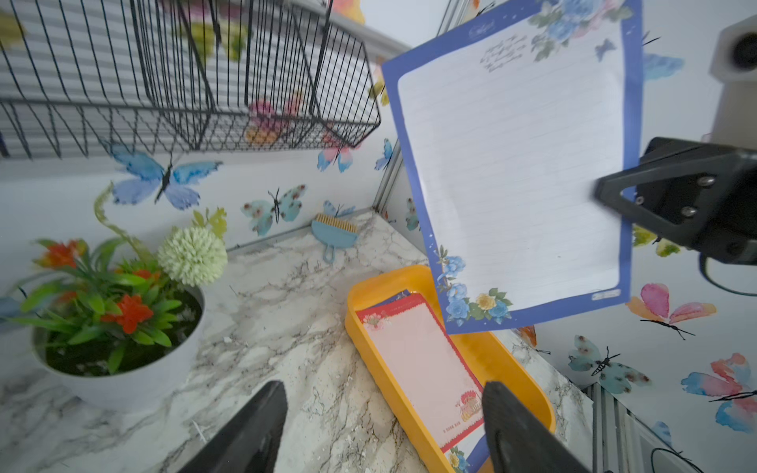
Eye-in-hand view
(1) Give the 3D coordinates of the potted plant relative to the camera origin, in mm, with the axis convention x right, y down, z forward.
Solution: [-221, 61, 220]
